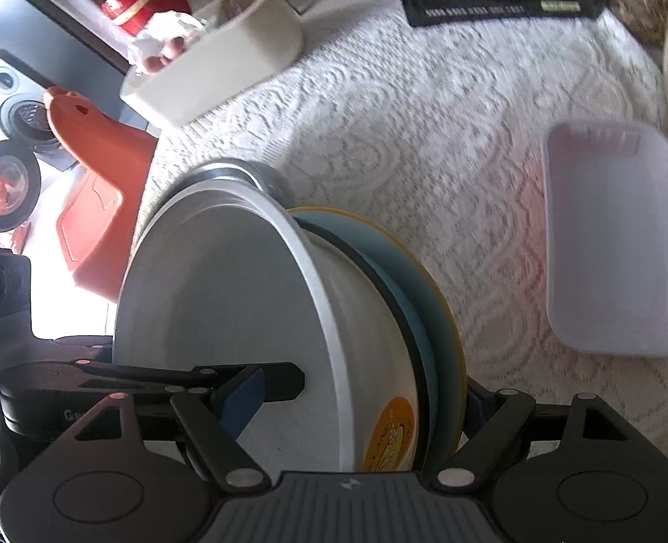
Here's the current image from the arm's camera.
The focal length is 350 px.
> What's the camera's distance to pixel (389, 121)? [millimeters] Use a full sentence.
The depth of pixel (389, 121) is 316 millimeters.
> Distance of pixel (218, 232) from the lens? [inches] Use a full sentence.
Measured from the camera, pixel (218, 232) is 5.3 inches away.
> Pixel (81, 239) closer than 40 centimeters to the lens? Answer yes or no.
no
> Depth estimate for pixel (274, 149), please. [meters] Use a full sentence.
The distance between the lens and pixel (274, 149) is 0.362 meters.
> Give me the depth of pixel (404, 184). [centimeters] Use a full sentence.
Looking through the camera, pixel (404, 184) is about 29.1 centimeters away.
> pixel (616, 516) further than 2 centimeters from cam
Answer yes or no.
yes
